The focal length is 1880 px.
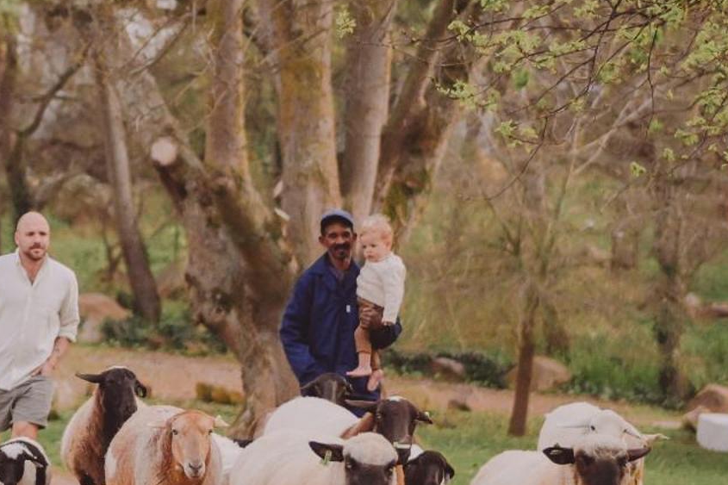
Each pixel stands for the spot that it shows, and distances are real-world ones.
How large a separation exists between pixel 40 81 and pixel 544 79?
19.2 m

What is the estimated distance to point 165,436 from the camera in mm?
10472

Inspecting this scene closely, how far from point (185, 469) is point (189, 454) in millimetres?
92

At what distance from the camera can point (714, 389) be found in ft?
115

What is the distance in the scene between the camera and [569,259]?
30.4 metres

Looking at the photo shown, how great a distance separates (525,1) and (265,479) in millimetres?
3266

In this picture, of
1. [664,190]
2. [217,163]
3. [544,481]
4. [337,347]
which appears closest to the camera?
[544,481]

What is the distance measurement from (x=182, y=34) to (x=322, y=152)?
2475 mm

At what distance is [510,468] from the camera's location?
412 inches

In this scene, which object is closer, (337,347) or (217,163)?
(337,347)

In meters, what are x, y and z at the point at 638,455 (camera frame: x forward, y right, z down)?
(9.78, 1.41, 1.09)

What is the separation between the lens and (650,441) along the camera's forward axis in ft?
32.8

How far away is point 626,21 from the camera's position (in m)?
11.0

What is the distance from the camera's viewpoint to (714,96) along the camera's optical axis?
10611mm

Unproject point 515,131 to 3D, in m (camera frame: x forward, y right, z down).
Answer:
(10.85, 0.87, -0.64)

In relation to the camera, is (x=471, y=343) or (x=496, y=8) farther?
(x=471, y=343)

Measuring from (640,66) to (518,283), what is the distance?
19.0 m

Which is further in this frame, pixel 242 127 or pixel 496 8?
pixel 242 127

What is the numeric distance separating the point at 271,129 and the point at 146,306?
16.1 ft

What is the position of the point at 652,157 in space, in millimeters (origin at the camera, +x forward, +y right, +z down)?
(37241, 5660, -1681)

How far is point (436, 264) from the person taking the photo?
103ft

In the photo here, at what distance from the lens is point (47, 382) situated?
12385 millimetres

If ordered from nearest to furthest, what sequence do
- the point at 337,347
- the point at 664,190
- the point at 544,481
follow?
the point at 544,481 → the point at 337,347 → the point at 664,190
